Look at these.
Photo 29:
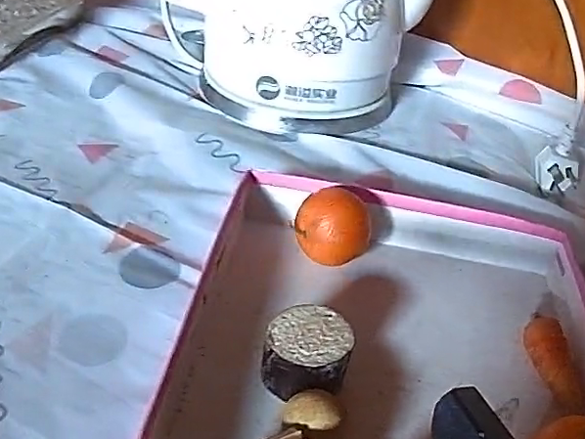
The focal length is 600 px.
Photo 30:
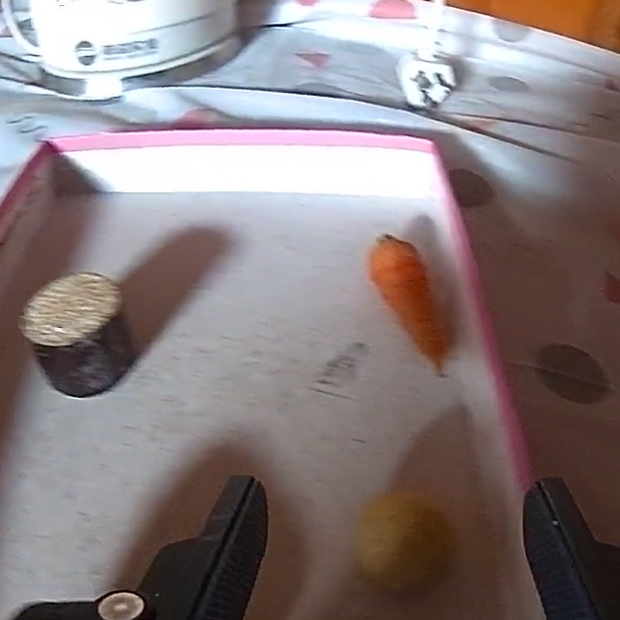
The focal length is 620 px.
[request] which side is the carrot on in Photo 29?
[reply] Right.
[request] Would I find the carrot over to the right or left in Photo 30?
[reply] Right.
